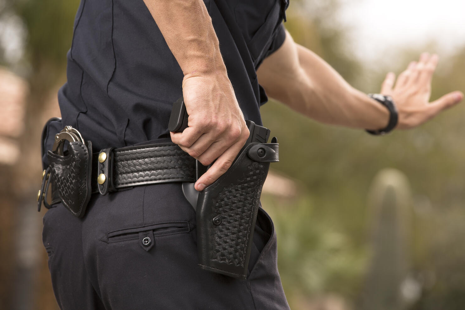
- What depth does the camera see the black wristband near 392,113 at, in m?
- About 1.449 m.
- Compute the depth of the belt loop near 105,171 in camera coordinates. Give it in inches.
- About 38.0 in.
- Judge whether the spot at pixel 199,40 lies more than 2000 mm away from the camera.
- No.
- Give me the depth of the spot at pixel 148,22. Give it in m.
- About 0.982 m.
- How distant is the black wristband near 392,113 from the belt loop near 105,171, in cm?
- About 70.2 cm.
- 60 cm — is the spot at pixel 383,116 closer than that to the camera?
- No.
